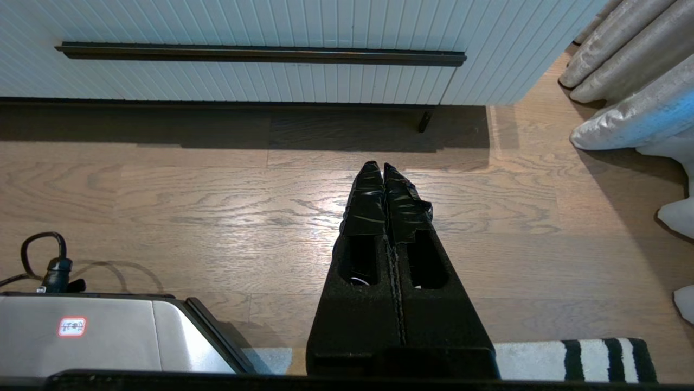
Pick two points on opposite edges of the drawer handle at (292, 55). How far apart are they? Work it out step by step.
Actual span ≈ 59.7 cm
Edges: (57, 50), (465, 59)
Span in the image = √((465 − 57)² + (59 − 50)²) = 408 px
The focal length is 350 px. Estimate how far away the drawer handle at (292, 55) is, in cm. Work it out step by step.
Distance from the camera = focal length × actual span / span in the image = 350 × 59.7 / 408 = 51.2 cm
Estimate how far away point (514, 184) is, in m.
0.749
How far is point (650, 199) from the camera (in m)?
0.749
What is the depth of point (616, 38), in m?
0.666
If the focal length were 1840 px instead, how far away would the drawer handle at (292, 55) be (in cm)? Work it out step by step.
Distance from the camera = focal length × actual span / span in the image = 1840 × 59.7 / 408 = 269.2 cm
